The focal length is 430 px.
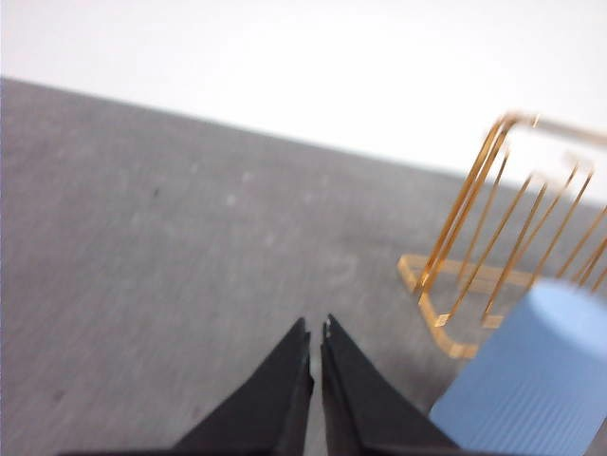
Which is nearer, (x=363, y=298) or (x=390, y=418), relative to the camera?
(x=390, y=418)

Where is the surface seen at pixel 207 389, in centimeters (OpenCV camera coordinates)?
(-6.5, 9.8, 26.0)

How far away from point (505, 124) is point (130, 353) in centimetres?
31.0

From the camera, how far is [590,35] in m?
0.692

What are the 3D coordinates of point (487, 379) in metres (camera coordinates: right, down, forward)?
(0.096, 0.085, 0.243)

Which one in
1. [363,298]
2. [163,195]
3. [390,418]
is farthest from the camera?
[163,195]

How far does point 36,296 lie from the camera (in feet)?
0.949

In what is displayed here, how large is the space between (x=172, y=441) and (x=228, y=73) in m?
0.561

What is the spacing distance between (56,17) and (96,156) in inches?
10.44

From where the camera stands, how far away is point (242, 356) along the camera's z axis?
0.950 feet

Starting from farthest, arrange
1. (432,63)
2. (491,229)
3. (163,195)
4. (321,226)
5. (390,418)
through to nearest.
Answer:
(432,63), (491,229), (321,226), (163,195), (390,418)

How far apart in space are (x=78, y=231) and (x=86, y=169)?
12.4cm

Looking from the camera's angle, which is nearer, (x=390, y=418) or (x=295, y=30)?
(x=390, y=418)

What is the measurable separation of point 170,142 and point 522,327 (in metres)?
0.491

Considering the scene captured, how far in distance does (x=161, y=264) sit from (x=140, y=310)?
0.184 feet

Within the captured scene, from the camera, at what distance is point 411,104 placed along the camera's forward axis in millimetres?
718

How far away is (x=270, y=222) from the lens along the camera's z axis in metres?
0.460

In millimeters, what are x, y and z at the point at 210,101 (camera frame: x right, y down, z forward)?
(-167, -199, 681)

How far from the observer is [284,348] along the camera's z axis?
10.5 centimetres

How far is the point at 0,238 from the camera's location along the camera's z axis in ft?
1.080

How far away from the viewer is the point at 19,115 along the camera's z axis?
1.752 ft

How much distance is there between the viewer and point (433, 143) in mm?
757

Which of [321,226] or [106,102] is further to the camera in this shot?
[106,102]
